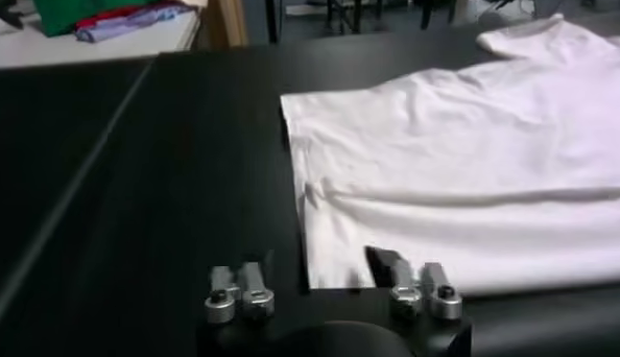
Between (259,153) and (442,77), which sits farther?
(442,77)

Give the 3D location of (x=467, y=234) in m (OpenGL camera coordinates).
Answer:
(0.130, -0.046, -0.283)

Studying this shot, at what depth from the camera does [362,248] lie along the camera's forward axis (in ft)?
0.918

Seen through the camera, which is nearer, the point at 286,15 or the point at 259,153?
the point at 259,153

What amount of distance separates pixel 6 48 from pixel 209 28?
52.1cm

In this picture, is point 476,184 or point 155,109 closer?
point 476,184

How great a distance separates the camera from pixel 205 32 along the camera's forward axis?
1096 mm

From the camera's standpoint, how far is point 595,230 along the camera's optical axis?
0.899ft

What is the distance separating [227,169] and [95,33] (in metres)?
0.553

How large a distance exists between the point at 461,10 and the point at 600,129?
156.4 cm

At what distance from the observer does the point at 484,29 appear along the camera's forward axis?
0.636m

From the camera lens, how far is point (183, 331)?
23.6cm

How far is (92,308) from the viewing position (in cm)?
25.1

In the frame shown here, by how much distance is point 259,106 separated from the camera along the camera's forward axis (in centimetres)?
45.9

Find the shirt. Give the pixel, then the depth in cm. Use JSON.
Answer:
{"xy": [465, 169], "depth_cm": 33.7}

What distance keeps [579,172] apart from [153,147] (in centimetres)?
44.7

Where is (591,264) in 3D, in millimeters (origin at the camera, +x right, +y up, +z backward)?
(208, -64, -253)

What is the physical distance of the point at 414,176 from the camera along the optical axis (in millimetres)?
331
